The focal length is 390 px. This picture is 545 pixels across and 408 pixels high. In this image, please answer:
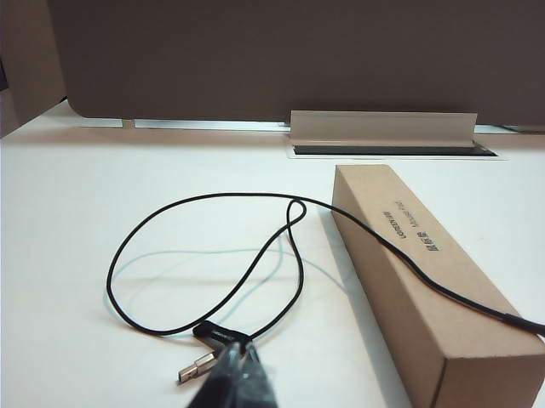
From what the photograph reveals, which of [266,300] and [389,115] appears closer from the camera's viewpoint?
[266,300]

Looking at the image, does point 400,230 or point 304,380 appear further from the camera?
point 400,230

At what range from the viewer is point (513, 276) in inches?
15.48

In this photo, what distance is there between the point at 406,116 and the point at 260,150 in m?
0.30

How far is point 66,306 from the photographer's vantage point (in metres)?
0.33

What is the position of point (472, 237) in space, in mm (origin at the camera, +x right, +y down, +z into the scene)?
(226, 38, 457)

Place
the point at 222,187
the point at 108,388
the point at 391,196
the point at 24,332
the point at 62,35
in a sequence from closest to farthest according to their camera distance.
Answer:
the point at 108,388 < the point at 24,332 < the point at 391,196 < the point at 222,187 < the point at 62,35

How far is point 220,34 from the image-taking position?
26.57 inches

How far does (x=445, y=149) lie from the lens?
0.74 metres

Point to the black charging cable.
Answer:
(213, 196)

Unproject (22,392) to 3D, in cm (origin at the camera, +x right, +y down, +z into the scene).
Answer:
(-17.3, 12.6, 25.8)

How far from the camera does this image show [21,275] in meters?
0.36

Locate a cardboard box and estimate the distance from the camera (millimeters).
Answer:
[434,319], 241 millimeters

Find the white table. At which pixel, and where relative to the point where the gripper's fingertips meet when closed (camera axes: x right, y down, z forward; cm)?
(86, 212), offset (-22.6, -2.8, 37.7)

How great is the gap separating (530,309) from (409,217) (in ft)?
0.45

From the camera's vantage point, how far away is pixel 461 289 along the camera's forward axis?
0.877 feet

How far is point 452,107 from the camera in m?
0.78

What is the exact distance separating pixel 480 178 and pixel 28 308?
24.30 inches

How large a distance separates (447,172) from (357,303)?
381 mm

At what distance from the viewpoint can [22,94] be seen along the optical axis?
6.016 ft
